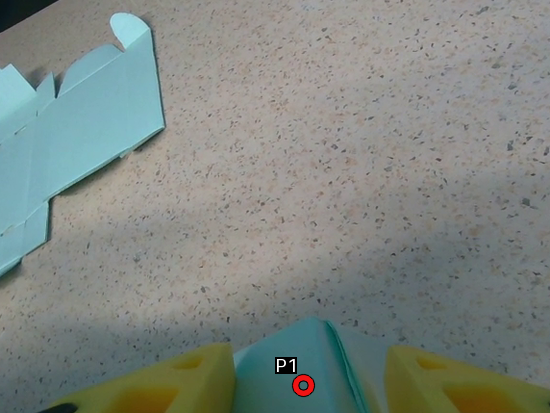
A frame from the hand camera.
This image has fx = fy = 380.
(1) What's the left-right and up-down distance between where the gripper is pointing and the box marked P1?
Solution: 2 mm to the left, then 5 mm down.
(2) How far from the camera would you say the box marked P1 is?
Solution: 94 mm.
